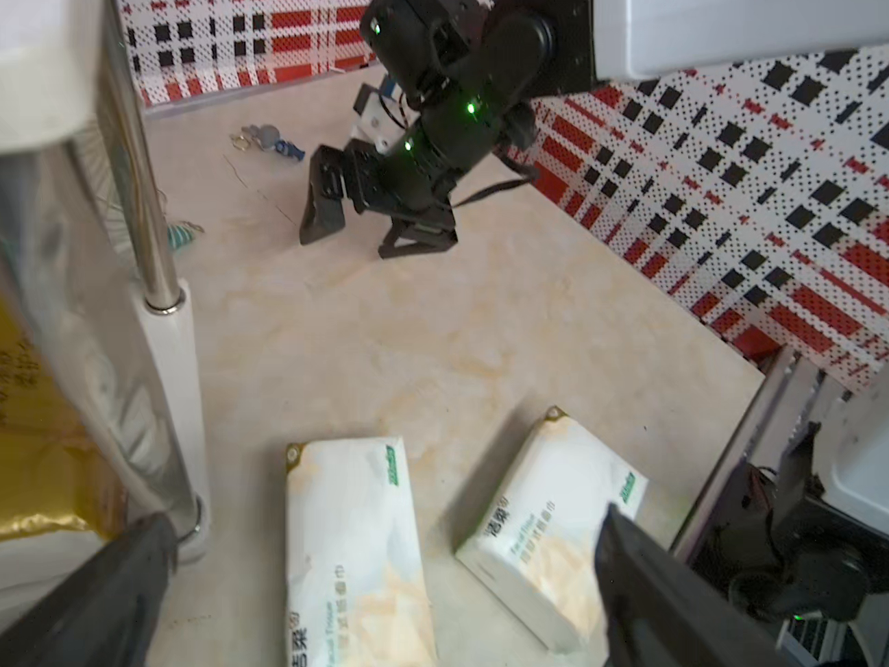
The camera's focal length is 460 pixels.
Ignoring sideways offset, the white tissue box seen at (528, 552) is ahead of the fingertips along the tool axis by 0.138 m.
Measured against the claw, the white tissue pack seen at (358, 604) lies left.
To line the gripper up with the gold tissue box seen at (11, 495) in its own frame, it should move 0.163 m to the left and 0.085 m down.
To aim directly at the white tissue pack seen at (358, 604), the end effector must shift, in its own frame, down.
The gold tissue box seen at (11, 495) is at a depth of 0.205 m.
